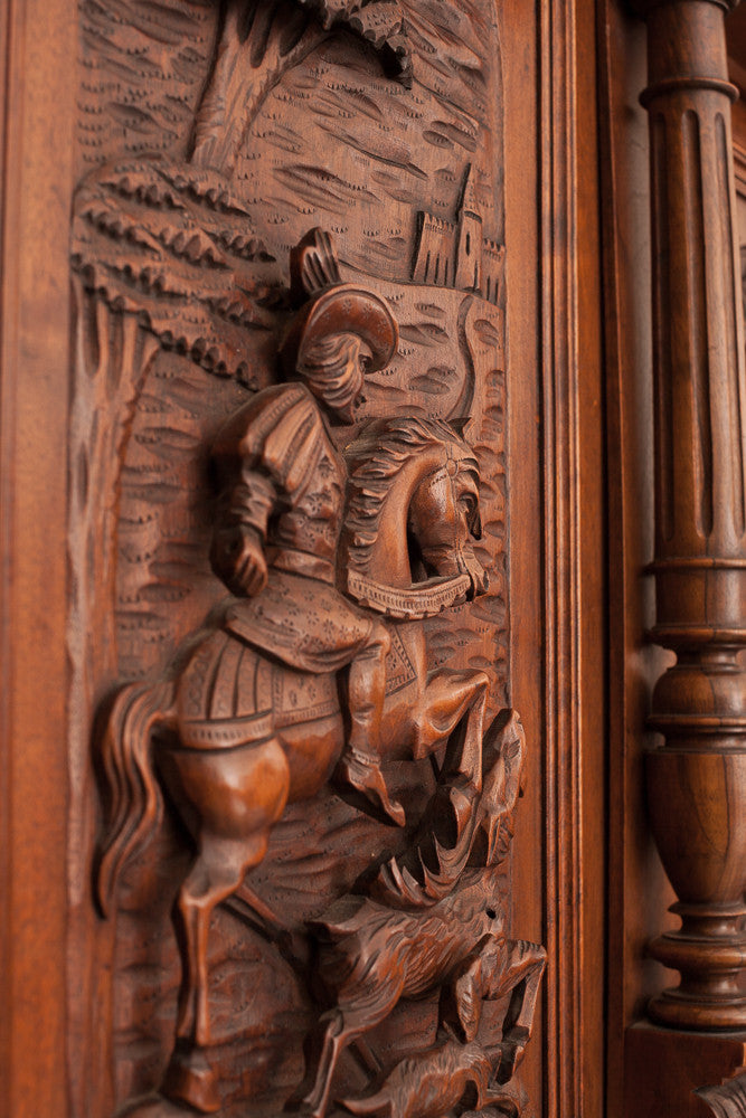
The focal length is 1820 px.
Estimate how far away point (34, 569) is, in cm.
59.3
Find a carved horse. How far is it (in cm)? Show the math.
Location: (292, 732)
Endpoints: (163, 1090), (465, 447)
Apparent size = √((465 - 163)² + (1090 - 447)²) = 710 px
True size ≈ 24.7 cm
Depth = focal length · true size / apparent size = 1820 · 24.7 / 710 = 63.3 cm
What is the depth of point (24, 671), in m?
0.588
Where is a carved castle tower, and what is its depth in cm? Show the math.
Location: (459, 249)
Endpoints: (468, 164), (491, 302)
Apparent size = √((491 - 468)² + (302 - 164)²) = 140 px
True size ≈ 5.9 cm
Depth = focal length · true size / apparent size = 1820 · 5.9 / 140 = 76.7 cm
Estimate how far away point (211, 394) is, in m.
0.656
